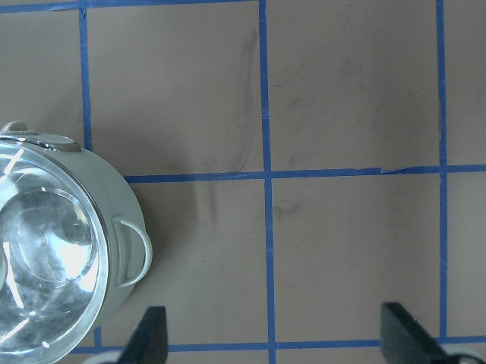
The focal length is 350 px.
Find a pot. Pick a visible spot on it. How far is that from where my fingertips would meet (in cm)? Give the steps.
Where the fingertips would meet: at (271, 311), depth ≈ 16.0 cm
Pot: at (77, 248), depth ≈ 42.5 cm
Ahead = object depth − fingertip depth = 42.5 − 16.0 = 26.5 cm
Right of the fingertips ≈ -21.8 cm
Down from the fingertips ≈ 2.3 cm
Straight-line distance = √(ahead² + right² + down²) = √(26.5² + (-21.8)² + 2.3²) = 34.4 cm
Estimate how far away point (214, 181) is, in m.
0.476
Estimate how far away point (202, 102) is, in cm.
47.1
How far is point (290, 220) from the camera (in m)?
0.477
